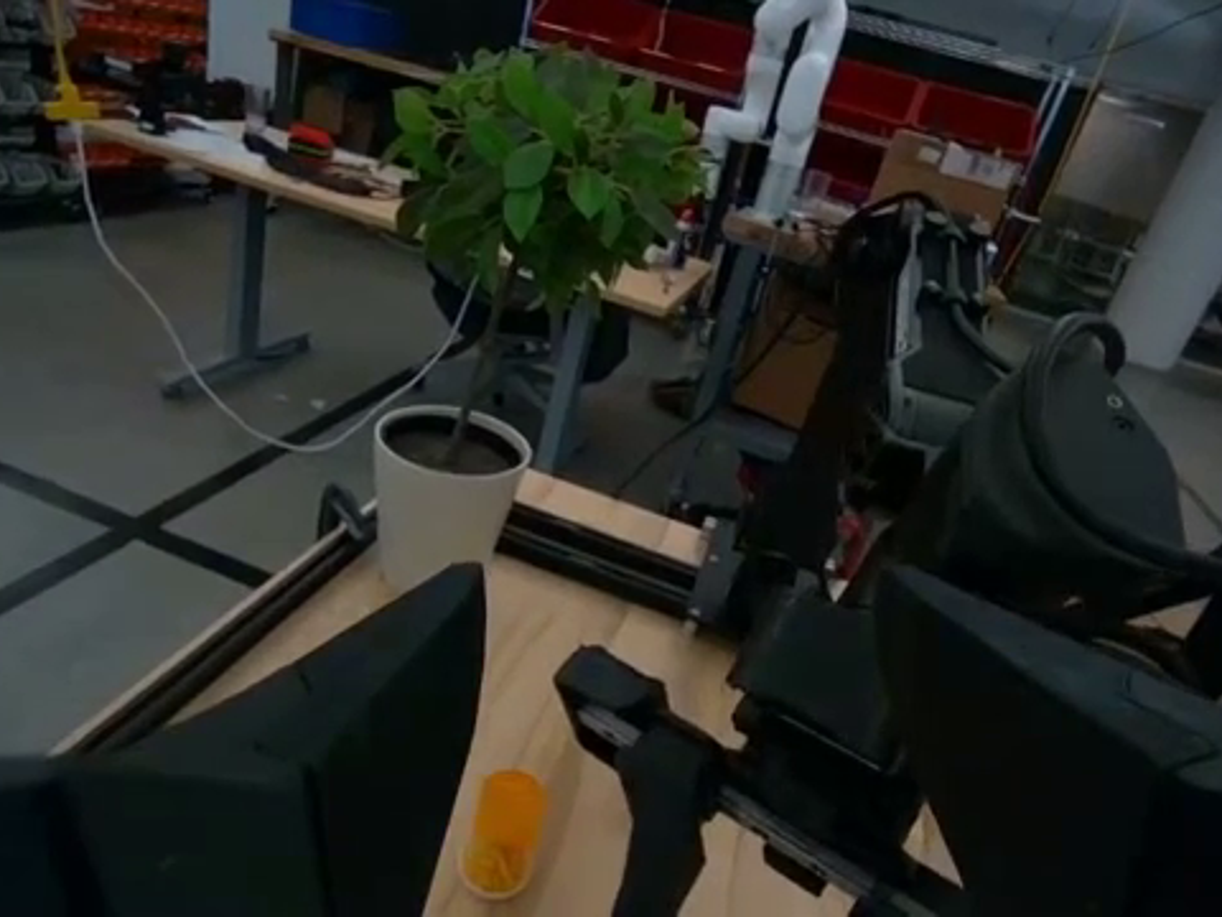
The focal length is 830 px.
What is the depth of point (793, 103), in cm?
222.1
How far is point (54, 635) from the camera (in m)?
1.71
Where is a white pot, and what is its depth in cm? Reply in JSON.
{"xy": [441, 510], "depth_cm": 68.3}
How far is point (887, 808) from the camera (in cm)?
24.7
